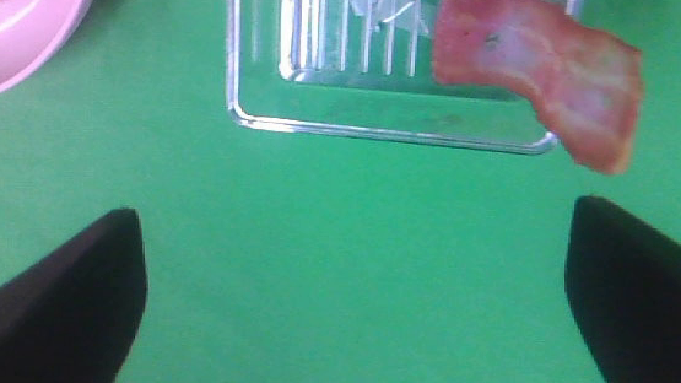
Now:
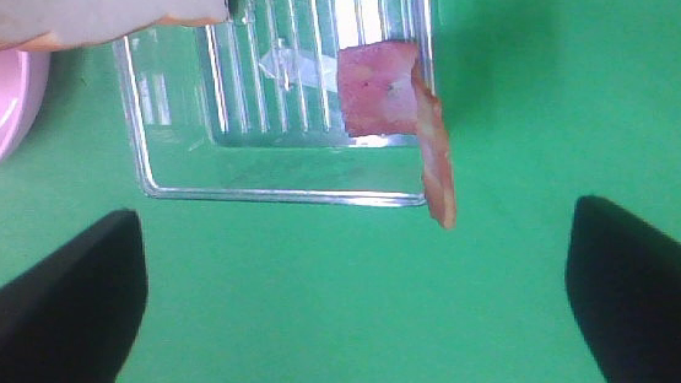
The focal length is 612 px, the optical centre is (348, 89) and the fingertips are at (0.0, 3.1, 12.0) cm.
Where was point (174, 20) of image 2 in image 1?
out of view
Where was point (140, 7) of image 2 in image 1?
out of view
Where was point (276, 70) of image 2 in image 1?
[368, 8]
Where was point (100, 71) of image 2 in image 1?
out of view
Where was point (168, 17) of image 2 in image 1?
out of view
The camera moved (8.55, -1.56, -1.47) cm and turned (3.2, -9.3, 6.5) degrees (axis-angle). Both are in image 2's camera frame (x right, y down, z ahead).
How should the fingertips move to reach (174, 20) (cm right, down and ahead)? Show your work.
Match in image 1: out of view, so can't triangulate
Estimated depth ≈ 25.7 cm
Right of the camera = (x − centre x) × depth / focal length = (174 − 348) × 25.7 / 612 = -7.3 cm
Down from the camera = (y − centre y) × depth / focal length = (20 − 89) × 25.7 / 612 = -2.9 cm
Offset = (right, down, depth) − fingertips = (-7.3, -2.9, 25.7) − (0.0, 3.1, 12.0) = (-7.3, -6.0, 13.7) cm
Between the fingers? no
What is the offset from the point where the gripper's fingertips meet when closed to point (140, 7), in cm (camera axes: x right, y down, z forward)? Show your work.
Match in image 1: out of view, so can't triangulate
Estimated depth ≈ 23.8 cm
Right of the camera = (x − centre x) × depth / focal length = (140 − 348) × 23.8 / 612 = -8.1 cm
Down from the camera = (y − centre y) × depth / focal length = (7 − 89) × 23.8 / 612 = -3.2 cm
Offset = (right, down, depth) − fingertips = (-8.1, -3.2, 23.8) − (0.0, 3.1, 12.0) = (-8.1, -6.3, 11.8) cm
Between the fingers? no
